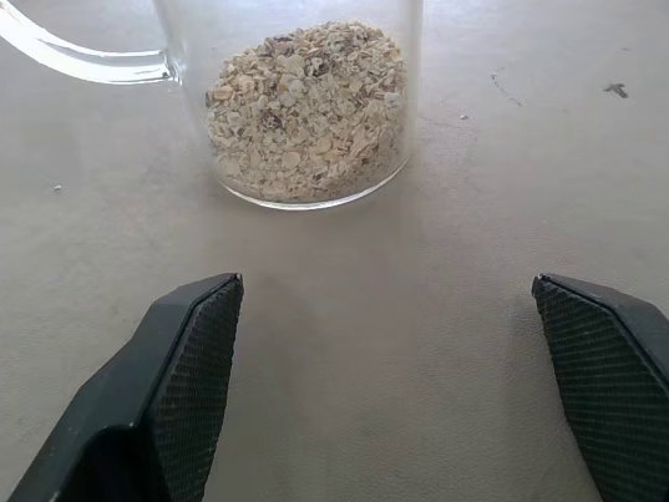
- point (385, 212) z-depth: 13 cm.
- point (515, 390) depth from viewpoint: 9 cm.
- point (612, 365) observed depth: 7 cm.
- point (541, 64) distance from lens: 17 cm.
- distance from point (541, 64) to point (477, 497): 14 cm.
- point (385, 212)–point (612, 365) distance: 7 cm.
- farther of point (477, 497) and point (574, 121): Point (574, 121).
